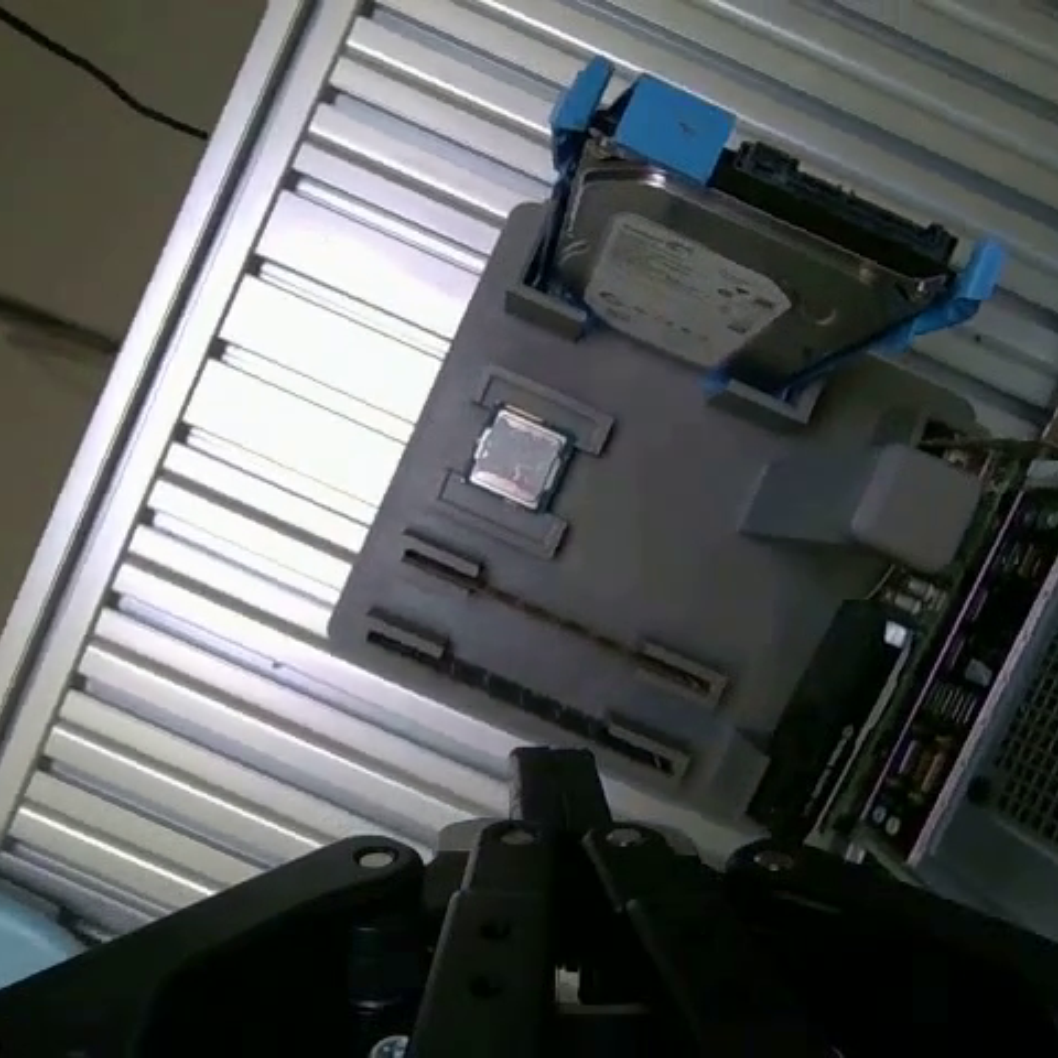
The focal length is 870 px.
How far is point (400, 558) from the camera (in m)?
0.349
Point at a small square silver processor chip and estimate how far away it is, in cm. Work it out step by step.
Position in the image: (521, 457)
Edges: (478, 439), (558, 476)
Apparent size = √((558 - 478)² + (476 - 439)²) = 88 px
Physical size ≈ 3.6 cm
Distance = focal length · physical size / apparent size = 870 · 3.6 / 88 = 35.6 cm
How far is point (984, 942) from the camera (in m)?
0.091
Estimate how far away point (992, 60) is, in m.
0.367
